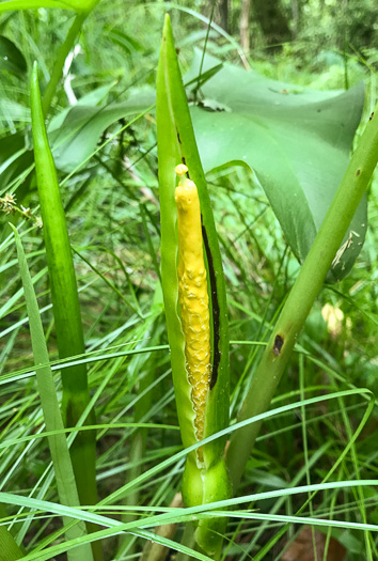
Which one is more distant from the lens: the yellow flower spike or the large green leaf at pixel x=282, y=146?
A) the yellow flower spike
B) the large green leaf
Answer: B
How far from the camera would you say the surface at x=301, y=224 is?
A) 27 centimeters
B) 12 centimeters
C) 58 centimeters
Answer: A
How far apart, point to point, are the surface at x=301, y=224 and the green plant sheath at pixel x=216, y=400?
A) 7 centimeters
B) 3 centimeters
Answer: A
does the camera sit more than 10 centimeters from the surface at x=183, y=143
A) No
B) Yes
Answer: B
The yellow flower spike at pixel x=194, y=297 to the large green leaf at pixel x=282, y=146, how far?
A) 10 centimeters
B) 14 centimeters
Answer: A
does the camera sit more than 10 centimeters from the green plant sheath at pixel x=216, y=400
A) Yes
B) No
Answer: A
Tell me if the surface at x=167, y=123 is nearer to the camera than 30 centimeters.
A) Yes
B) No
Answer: A
